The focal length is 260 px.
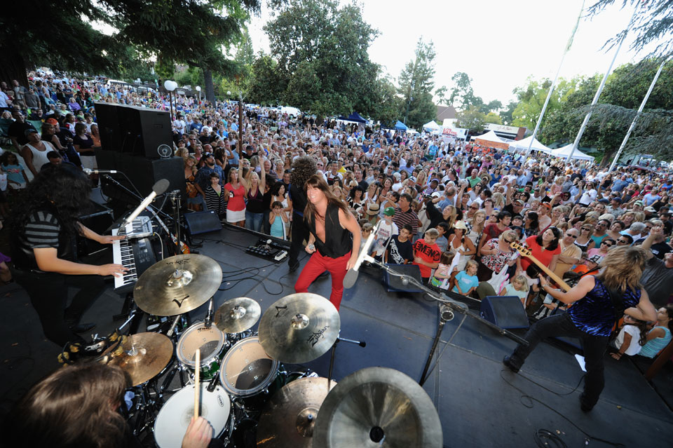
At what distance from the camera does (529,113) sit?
4466 centimetres

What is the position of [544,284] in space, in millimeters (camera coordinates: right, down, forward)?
(2727, 800, 3477)

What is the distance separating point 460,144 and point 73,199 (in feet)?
109

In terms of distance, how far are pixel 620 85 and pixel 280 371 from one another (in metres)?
35.1

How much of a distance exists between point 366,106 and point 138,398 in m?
21.6

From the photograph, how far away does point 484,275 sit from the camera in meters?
5.04

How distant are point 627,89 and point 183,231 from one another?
1436 inches

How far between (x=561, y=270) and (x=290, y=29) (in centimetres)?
2112

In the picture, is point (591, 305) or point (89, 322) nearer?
point (591, 305)

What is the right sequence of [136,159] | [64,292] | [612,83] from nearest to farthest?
[64,292] < [136,159] < [612,83]

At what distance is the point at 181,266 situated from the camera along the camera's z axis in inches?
107

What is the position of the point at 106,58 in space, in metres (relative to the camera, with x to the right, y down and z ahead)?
(-10.03, -7.22, 11.57)

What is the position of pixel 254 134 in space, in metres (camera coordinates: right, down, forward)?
(-5.10, -5.51, 16.39)

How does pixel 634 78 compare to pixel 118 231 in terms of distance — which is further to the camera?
pixel 634 78

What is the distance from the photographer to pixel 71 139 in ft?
27.1

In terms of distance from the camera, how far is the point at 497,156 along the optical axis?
2811 centimetres

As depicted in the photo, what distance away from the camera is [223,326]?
261 cm

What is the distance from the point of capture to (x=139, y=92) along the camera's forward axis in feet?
127

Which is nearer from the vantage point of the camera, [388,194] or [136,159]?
[136,159]

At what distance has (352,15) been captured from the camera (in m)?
18.7

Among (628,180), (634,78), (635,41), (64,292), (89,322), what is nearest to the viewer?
(64,292)

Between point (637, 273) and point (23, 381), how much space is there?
6301 mm

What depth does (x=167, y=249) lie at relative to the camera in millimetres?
4043
